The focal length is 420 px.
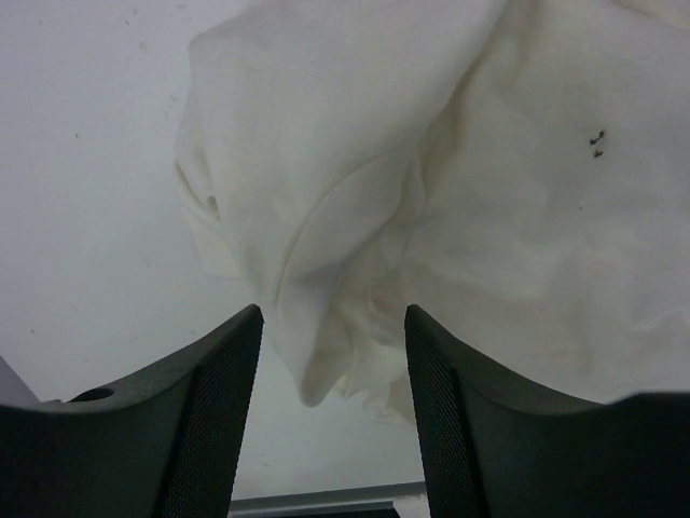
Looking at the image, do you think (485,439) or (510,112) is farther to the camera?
(510,112)

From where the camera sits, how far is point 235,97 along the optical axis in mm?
167

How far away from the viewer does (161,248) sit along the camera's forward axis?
0.290 m

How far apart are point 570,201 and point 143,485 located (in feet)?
0.468

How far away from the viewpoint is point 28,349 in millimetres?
409

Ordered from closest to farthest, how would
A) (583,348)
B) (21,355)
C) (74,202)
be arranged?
(583,348), (74,202), (21,355)

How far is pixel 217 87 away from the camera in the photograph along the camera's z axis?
0.171m

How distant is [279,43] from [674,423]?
16.7cm

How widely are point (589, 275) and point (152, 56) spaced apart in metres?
0.245

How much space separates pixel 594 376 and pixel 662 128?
108mm

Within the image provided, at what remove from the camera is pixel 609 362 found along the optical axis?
173 mm

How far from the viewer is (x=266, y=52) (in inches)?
6.33

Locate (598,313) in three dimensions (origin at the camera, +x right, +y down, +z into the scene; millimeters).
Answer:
(98, 20, 165)

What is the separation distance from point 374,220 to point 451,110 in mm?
50

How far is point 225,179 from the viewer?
0.568 ft

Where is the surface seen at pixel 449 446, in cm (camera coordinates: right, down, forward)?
(2.2, 4.1, 9.4)

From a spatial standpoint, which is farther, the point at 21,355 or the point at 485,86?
the point at 21,355

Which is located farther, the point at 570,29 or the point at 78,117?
the point at 78,117

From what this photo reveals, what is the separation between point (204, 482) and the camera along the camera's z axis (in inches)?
3.74

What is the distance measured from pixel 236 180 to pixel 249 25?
0.207 ft

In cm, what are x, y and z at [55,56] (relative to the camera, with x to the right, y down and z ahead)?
(-18.0, -12.5, 25.2)

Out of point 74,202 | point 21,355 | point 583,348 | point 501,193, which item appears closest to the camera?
point 501,193

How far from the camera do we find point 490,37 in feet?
0.451
